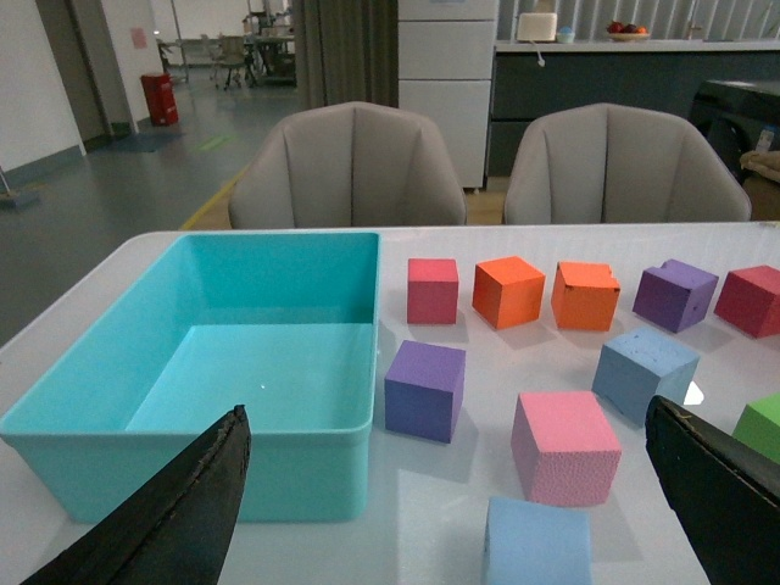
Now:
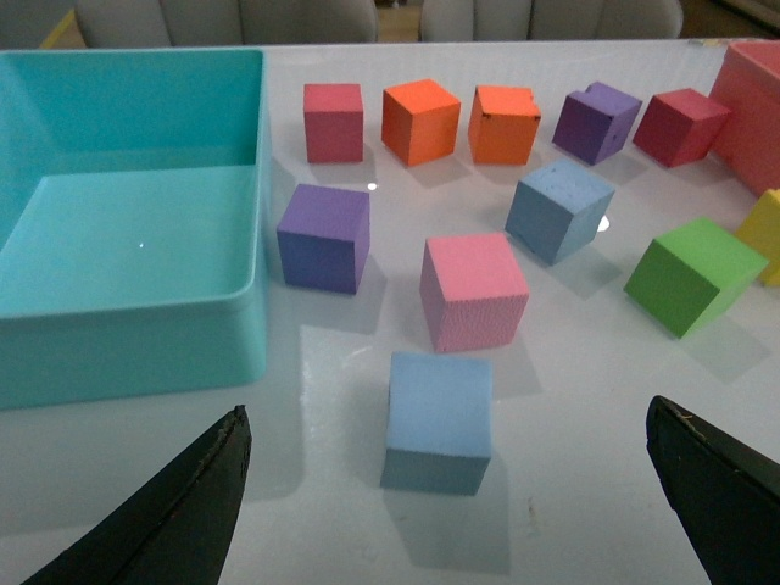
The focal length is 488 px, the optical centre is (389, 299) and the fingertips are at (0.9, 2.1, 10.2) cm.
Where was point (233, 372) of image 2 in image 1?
[336, 507]
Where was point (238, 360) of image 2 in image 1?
[343, 494]
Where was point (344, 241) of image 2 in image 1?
[444, 392]
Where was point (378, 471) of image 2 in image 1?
out of view
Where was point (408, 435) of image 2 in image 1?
[508, 580]
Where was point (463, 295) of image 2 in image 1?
[556, 447]
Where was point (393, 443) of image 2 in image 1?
out of view
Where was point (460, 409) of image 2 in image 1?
[559, 561]
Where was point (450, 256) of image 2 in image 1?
[542, 410]
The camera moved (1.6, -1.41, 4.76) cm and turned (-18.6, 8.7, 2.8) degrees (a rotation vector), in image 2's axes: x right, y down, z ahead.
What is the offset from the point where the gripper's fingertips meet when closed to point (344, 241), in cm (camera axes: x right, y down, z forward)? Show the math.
In image 1: (444, 392)
Lens distortion: small
With the camera's turn undone = (444, 392) rotated by (18.6, -8.7, -2.8) degrees = (369, 231)
Disparity in x = 369 - 344 = 25 px
Pixels from centre = 369 - 389 = -20 px
Depth = (focal length · move right - pixels from centre · move ahead) / disparity = (488 · 1.6 - (-20) · 4.76) / 25 = (780.8 - (-95.2)) / 25 = 876 / 25 = 35.0 cm
Right of the camera = (x - centre x) · depth / focal length = (344 - 389) · 35.0 / 488 = -3.2 cm
Down from the camera = (y - centre y) · depth / focal length = (241 - 299) · 35.0 / 488 = -4.2 cm
Offset = (right, down, depth) - fingertips = (-3.2, -4.2, 35.0) - (0.9, 2.1, 10.2) = (-4.1, -6.3, 24.8) cm
Between the fingers? no
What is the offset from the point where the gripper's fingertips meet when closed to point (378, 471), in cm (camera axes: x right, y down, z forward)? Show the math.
In image 1: out of view, so can't triangulate
Depth by eye ≈ 30.0 cm
Right of the camera = (x - centre x) · depth / focal length = (378 - 389) · 30.0 / 488 = -0.7 cm
Down from the camera = (y - centre y) · depth / focal length = (471 - 299) · 30.0 / 488 = 10.6 cm
Offset = (right, down, depth) - fingertips = (-0.7, 10.6, 30.0) - (0.9, 2.1, 10.2) = (-1.6, 8.5, 19.8) cm
Between the fingers? no
